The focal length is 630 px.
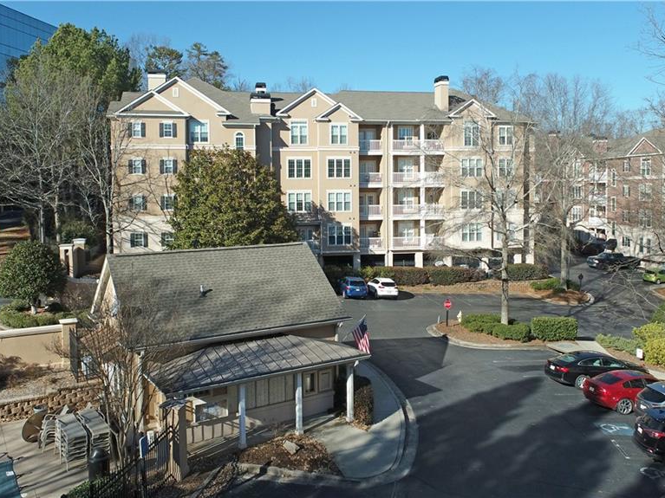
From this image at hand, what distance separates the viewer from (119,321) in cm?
1635

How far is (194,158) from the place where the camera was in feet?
129

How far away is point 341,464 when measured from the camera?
17.3 metres

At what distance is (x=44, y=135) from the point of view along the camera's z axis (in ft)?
136

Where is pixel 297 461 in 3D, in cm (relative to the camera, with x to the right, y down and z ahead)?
(-94, 581, 1715)

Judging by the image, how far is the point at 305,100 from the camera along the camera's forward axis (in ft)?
158

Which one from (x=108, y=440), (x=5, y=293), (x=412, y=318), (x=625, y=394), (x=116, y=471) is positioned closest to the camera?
(x=116, y=471)

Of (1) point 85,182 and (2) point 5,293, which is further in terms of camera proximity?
(1) point 85,182

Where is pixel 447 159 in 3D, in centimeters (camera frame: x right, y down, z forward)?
(926, -716, 4985)

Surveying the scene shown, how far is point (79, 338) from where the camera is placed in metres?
21.0

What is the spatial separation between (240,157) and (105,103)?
23.0 metres

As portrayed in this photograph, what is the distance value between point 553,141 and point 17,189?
38643 mm

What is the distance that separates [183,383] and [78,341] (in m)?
3.57

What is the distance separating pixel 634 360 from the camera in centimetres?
2919

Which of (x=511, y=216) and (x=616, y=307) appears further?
(x=511, y=216)

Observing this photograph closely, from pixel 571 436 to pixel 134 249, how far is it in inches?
1324

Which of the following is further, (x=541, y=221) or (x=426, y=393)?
(x=541, y=221)

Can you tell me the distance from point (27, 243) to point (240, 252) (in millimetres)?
11863

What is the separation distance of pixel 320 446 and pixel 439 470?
349 cm

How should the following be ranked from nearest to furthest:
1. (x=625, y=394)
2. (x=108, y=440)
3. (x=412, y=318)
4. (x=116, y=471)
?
(x=116, y=471) < (x=108, y=440) < (x=625, y=394) < (x=412, y=318)

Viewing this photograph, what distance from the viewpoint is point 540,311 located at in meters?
40.4

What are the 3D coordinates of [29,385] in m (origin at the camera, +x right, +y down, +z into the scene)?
(-10.54, 4.78, 22.16)

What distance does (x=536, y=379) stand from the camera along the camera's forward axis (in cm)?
2586
